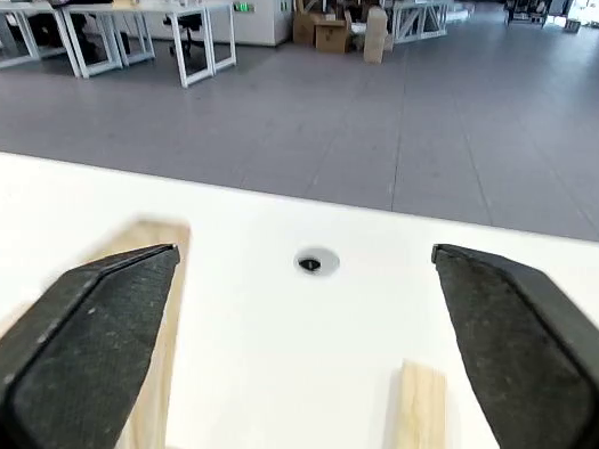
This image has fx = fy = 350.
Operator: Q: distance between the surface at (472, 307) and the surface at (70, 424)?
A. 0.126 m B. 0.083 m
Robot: B. 0.083 m
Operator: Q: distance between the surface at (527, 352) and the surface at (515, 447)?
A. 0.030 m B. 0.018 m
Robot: B. 0.018 m
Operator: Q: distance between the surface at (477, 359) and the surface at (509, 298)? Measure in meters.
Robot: 0.018 m.
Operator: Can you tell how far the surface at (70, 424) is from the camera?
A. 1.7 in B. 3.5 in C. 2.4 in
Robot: C. 2.4 in
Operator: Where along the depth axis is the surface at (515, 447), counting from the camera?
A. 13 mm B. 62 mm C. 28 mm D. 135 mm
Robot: B. 62 mm
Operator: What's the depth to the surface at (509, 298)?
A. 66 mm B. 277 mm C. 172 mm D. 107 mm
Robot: A. 66 mm
